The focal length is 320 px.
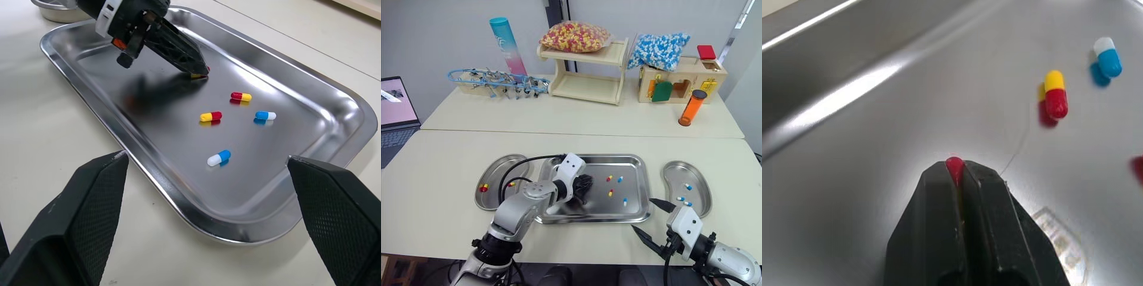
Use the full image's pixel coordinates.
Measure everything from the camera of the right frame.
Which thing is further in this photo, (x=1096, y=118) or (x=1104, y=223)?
(x=1096, y=118)

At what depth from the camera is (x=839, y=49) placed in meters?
0.11

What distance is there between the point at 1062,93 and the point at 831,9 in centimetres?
8.8

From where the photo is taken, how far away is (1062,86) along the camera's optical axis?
4.85 inches

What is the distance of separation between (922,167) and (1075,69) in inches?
3.14

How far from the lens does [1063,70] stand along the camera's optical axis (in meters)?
0.14

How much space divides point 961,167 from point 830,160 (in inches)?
1.73

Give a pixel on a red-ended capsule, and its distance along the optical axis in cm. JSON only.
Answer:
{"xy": [954, 164], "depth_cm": 10.3}

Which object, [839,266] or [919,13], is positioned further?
[919,13]

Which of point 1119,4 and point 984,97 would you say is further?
point 1119,4

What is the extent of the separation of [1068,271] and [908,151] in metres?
0.06

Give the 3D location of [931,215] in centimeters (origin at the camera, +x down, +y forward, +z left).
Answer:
(1.6, 6.8, 0.5)

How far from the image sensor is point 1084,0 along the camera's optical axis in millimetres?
159

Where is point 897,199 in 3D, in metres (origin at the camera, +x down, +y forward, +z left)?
(0.018, 0.101, 0.018)

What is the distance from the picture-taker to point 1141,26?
156 mm

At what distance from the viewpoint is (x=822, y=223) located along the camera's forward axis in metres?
0.09

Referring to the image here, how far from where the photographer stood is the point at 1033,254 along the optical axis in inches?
2.47

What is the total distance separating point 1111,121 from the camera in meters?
0.13
